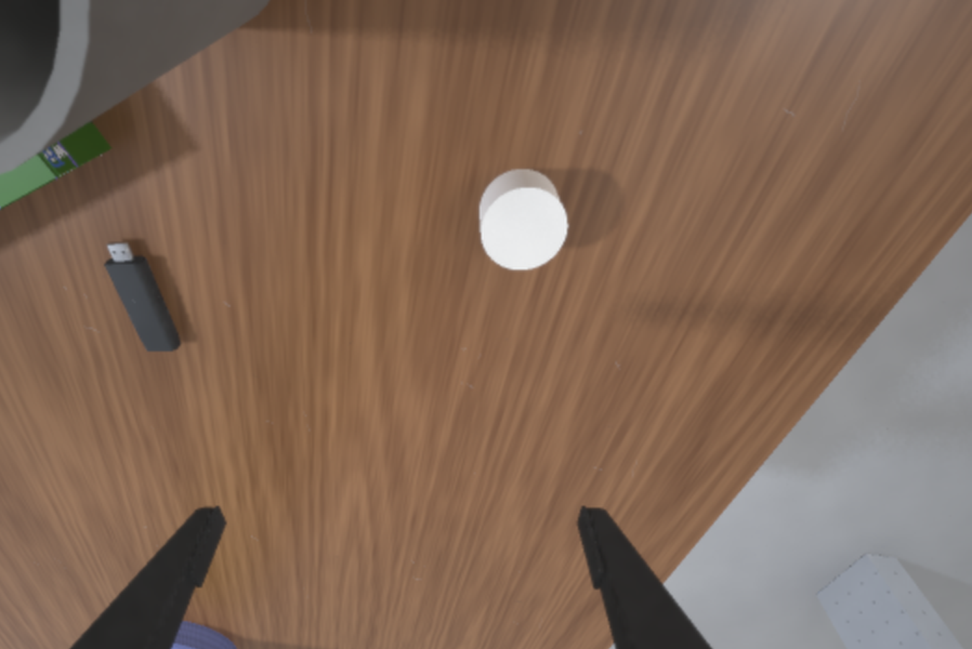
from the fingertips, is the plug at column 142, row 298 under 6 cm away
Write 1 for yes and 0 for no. 0
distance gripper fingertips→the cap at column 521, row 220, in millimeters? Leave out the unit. 102
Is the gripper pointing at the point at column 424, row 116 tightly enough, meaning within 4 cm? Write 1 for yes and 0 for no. 0
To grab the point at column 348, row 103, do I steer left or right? left
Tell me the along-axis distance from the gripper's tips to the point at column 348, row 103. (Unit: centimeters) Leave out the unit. 10.7
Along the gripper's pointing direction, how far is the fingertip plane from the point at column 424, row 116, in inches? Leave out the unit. 4.2
